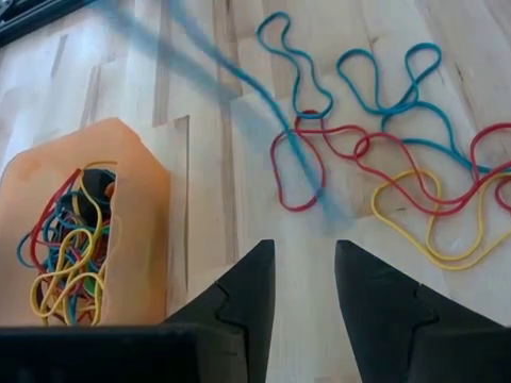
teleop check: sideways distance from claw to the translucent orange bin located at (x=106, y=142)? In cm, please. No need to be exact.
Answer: 15 cm to the left
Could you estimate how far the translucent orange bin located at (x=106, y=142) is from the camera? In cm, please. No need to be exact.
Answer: Approximately 28 cm
